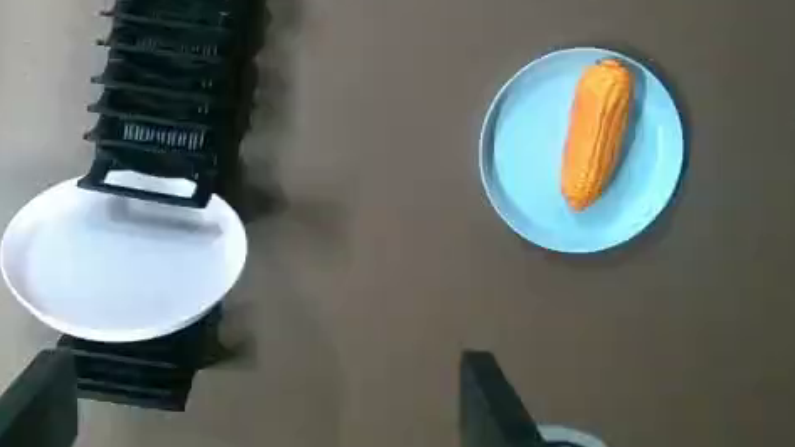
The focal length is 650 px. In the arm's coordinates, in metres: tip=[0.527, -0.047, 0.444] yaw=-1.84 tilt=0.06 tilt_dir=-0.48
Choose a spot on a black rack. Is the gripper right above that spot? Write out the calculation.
Black rack: at (184, 34)
Going straight down, the gripper lands at: (295, 159)
Offset right in the picture ≈ -0.094 m
Offset up in the picture ≈ 0.110 m
Picture right, in the arm's axes = (cos(yaw), sin(yaw)) = (cos(-1.84), sin(-1.84)) = (-0.266, -0.964)
Picture up, in the arm's axes = (-sin(yaw), cos(yaw)) = (0.964, -0.266)
Move = offset right × picture right + offset up × picture up = -0.094 × (-0.266, -0.964) + 0.110 × (0.964, -0.266) = (0.131, 0.061) m
Goal = tip + move = (0.527, -0.047) + (0.131, 0.061) = (0.658, 0.014) m
Length of the move = √(0.131² + 0.061²) = 0.145 m
Lined up (within 0.02 m)? 0.145 ≥ 0.02, so no
